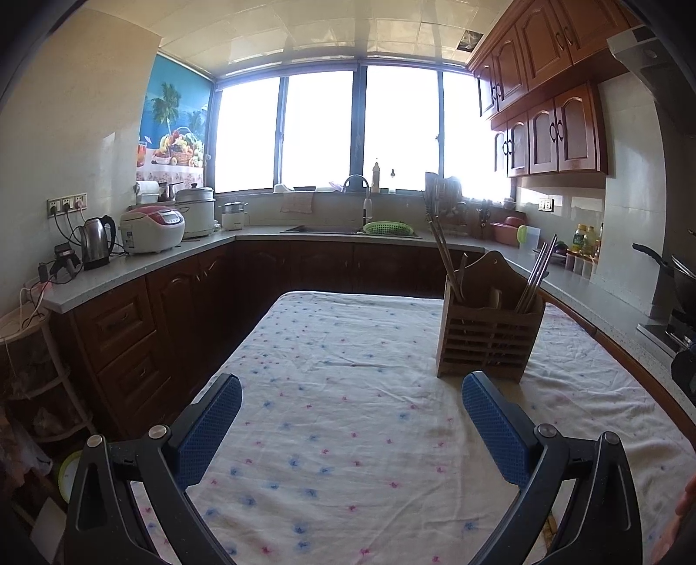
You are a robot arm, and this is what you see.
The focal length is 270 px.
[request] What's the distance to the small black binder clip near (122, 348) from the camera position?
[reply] not in this picture
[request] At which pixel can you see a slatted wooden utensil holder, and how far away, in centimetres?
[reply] (487, 335), 36.6 centimeters
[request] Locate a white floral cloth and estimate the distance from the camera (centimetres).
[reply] (339, 391), 36.0 centimeters
